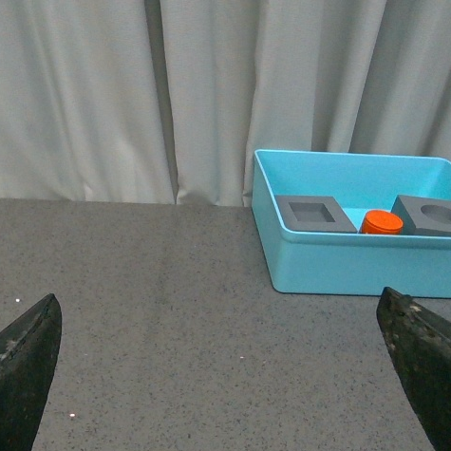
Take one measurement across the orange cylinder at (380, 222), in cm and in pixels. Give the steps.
Real size ≈ 4.9 cm
Edges: (363, 222), (402, 222)
Apparent size = 402 − 363 = 39 px
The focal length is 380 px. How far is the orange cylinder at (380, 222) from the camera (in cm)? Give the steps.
Depth = focal length × real size / apparent size = 380 × 4.9 / 39 = 47.7 cm
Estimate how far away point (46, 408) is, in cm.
35.2
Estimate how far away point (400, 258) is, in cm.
44.6
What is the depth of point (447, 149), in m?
0.641
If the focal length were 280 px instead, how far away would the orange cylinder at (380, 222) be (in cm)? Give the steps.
Depth = focal length × real size / apparent size = 280 × 4.9 / 39 = 35.2 cm
